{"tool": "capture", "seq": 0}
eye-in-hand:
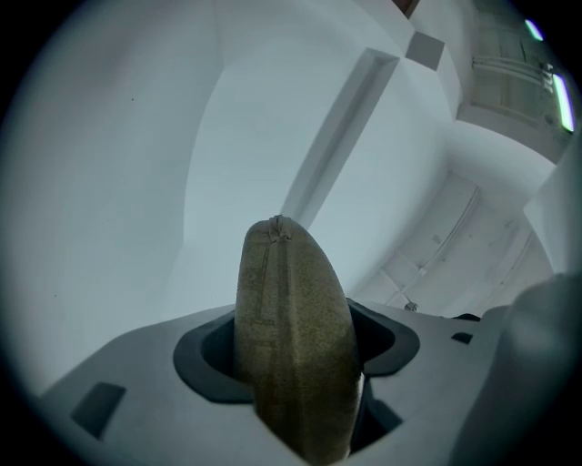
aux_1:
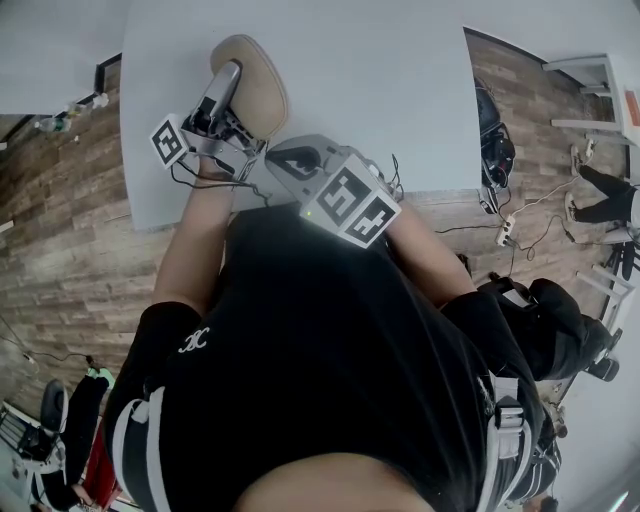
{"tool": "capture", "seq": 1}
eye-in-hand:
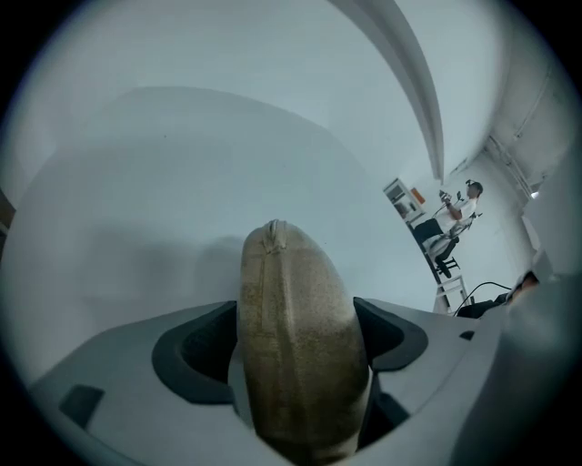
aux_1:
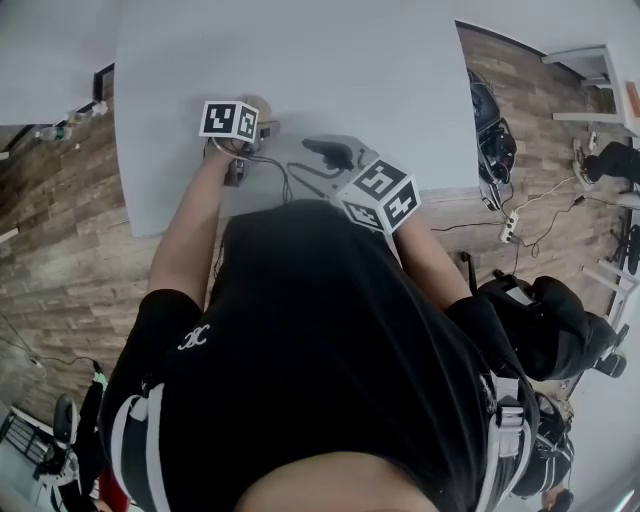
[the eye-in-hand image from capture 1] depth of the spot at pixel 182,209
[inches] 5.6 inches
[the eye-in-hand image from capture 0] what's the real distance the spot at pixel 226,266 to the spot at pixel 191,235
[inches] 14.7 inches
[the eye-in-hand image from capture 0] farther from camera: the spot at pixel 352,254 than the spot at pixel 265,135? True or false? true
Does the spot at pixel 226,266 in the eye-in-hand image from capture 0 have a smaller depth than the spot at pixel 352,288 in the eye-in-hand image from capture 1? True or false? false
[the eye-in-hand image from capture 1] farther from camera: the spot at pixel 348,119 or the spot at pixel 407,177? the spot at pixel 407,177
